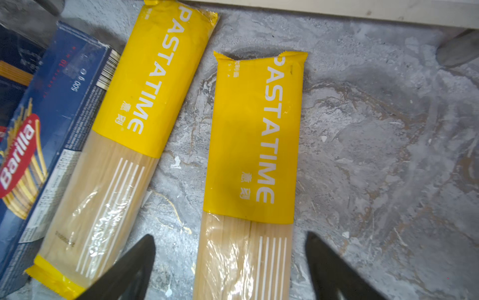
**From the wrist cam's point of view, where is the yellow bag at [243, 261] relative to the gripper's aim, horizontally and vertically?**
right 1.1 centimeters, then down 6.3 centimeters

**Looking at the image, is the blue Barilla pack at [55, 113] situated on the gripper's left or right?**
left

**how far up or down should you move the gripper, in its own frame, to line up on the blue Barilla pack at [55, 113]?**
up 4.2 centimeters

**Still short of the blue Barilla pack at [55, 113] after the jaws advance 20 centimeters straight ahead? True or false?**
false

